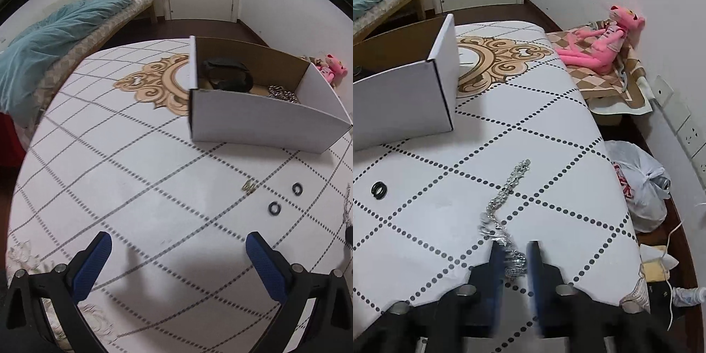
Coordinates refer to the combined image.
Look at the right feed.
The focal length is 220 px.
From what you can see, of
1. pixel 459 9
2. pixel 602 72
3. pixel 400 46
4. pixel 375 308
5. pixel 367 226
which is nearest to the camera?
pixel 375 308

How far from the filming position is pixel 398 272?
0.11m

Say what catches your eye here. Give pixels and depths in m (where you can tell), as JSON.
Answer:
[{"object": "patterned table", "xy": [432, 253], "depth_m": 0.122}, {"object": "pink plush toy", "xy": [601, 42], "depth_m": 0.533}, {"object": "silver chain", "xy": [506, 197]}, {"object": "white plastic bag", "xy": [640, 179], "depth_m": 0.481}]

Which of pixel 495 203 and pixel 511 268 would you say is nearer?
pixel 511 268

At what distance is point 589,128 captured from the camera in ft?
0.61

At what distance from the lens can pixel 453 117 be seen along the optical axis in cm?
17.9

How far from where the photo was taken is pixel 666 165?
1.935 feet

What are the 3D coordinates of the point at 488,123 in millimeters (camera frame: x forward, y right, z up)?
(182, -35, 46)

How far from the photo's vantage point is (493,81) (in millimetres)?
216

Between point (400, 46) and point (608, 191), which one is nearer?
point (608, 191)

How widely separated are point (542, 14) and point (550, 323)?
197.9 cm

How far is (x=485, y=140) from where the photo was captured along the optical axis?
0.562 feet

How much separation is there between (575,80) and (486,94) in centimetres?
49.3

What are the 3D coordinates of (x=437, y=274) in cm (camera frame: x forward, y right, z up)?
(11.5, -5.6, -6.0)

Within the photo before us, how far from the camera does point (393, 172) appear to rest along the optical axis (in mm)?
151

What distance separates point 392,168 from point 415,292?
3.98 inches

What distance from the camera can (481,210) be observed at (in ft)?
0.46

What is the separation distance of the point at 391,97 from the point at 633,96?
66.8 centimetres
